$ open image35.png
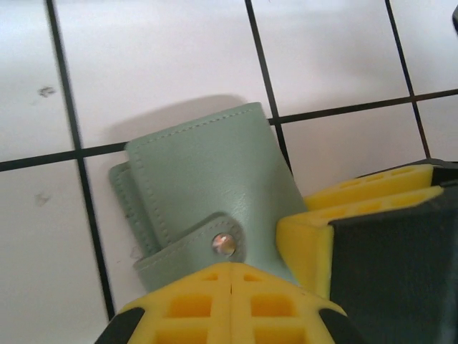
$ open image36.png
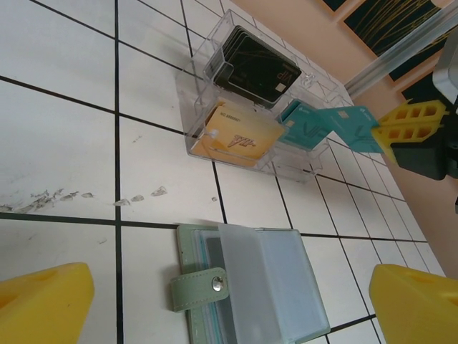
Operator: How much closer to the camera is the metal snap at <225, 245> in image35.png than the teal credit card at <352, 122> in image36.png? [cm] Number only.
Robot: 16.0
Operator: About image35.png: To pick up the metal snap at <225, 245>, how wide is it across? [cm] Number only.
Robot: 1.1
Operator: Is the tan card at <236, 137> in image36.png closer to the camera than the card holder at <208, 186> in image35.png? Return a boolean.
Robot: false
